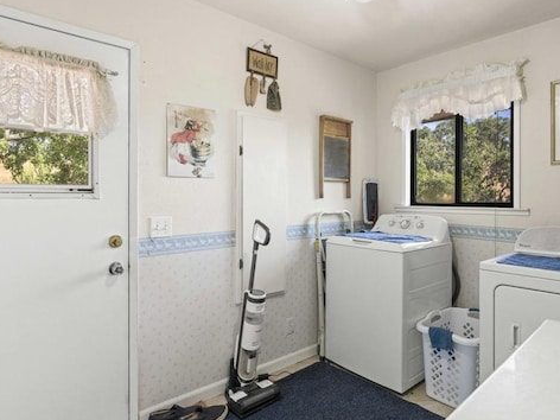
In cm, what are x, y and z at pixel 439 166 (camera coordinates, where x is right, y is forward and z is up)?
(143, 307, 39)

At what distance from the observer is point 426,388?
7.77ft

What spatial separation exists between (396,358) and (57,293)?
79.8 inches

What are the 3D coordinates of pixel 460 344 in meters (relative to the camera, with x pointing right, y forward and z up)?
(1.13, 2.17, -0.84)

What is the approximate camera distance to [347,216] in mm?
3214

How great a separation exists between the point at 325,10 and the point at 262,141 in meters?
0.97

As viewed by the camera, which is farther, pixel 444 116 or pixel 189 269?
pixel 444 116

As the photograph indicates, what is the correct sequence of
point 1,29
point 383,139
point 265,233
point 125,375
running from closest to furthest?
point 1,29 < point 125,375 < point 265,233 < point 383,139

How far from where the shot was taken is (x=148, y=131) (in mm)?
2178

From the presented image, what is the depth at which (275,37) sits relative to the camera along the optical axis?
269 centimetres

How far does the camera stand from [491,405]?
763 millimetres

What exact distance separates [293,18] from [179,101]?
98cm

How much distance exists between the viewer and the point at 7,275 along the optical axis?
5.99 feet

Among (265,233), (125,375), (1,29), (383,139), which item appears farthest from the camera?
(383,139)

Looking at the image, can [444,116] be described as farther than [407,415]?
Yes

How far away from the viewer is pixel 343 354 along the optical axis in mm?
2751

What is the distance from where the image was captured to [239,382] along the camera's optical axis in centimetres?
245

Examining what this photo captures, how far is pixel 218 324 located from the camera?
2474 mm

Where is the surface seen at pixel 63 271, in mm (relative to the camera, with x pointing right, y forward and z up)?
(-1086, 1952, -307)

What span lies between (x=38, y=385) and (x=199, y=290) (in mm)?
886

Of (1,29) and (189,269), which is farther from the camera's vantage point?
(189,269)

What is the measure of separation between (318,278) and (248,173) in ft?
3.47

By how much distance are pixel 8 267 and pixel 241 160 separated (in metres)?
1.36
